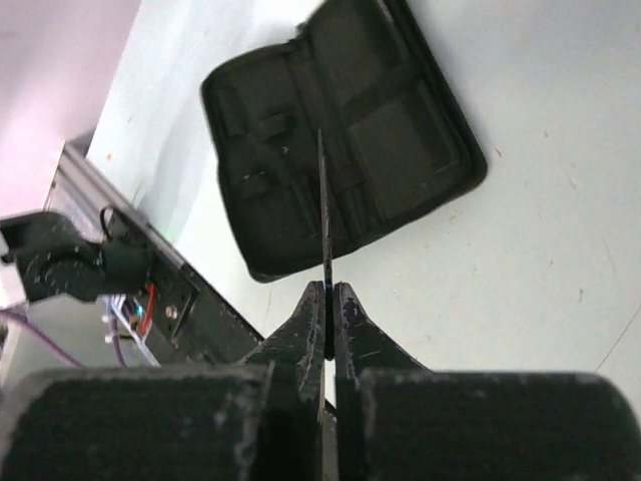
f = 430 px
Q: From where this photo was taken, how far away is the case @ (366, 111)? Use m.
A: 0.359 m
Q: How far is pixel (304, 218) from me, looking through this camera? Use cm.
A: 37.0 cm
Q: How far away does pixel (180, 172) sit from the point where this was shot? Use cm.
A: 51.7 cm
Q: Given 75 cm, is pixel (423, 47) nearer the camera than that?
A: Yes
